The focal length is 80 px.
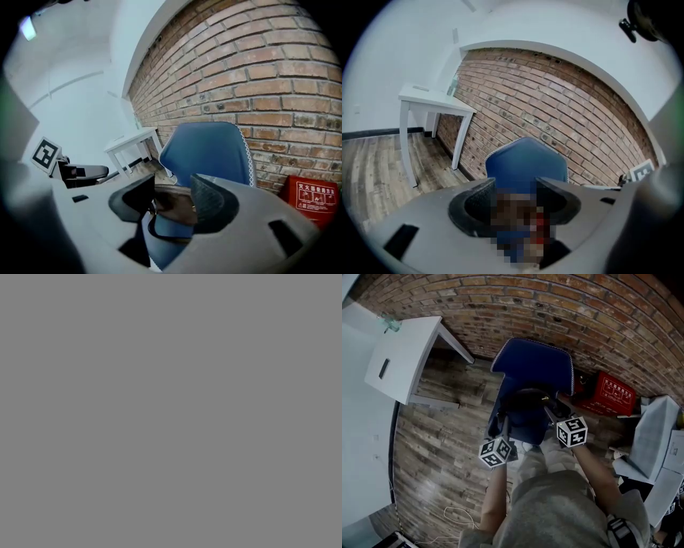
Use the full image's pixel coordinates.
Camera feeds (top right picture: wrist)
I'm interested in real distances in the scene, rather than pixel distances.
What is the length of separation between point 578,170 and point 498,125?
696 millimetres

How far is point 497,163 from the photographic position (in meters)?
0.39

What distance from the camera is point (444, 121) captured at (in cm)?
91.0

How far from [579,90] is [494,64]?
758 mm

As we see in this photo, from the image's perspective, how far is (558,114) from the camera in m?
0.48

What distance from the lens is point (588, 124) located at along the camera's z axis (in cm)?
41.9

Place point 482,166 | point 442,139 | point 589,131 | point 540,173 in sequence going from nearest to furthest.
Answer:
point 540,173 < point 589,131 < point 482,166 < point 442,139

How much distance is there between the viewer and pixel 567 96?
0.45 m

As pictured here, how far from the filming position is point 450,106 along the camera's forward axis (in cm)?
44.7

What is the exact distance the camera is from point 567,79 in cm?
43.6

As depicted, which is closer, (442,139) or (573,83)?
(573,83)

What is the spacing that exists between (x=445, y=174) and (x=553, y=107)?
121.0cm

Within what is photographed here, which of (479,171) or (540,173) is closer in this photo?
(540,173)

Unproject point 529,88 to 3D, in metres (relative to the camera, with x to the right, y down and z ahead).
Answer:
(0.114, -0.355, 0.530)

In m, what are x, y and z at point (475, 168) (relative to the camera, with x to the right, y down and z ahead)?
(-0.401, 0.324, 0.753)

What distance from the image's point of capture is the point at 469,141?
29.59 inches

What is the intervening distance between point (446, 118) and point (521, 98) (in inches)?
41.02
